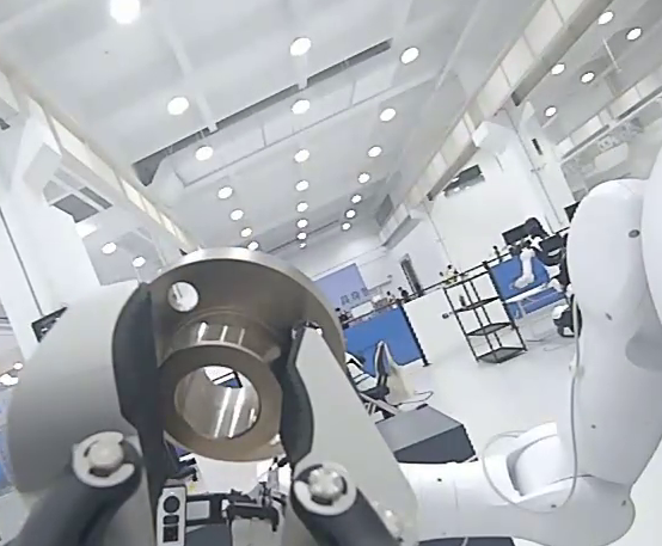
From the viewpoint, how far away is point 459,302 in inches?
274.89

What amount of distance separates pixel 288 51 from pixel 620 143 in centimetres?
440.9

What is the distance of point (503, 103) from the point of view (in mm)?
7802

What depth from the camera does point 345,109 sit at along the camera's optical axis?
748.2cm

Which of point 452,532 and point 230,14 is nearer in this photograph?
point 452,532

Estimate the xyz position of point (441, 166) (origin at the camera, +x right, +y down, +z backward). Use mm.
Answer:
(1361, -1320, -7828)

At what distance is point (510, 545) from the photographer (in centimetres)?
121.9

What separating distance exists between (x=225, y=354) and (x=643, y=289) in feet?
1.380

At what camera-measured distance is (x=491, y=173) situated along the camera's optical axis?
7.674 m

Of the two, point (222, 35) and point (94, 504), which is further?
point (222, 35)

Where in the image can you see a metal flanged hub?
(218, 380)

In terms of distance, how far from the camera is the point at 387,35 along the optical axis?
6630 mm

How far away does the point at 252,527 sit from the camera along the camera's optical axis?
50.1 cm

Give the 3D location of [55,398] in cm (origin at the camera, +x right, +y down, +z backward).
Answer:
(-4.9, 2.2, -9.5)

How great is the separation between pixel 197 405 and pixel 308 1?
596.5cm

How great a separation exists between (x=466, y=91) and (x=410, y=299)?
2.837m

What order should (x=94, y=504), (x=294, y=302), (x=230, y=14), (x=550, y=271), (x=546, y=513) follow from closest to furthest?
(x=94, y=504)
(x=294, y=302)
(x=546, y=513)
(x=230, y=14)
(x=550, y=271)

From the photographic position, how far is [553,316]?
6.284m
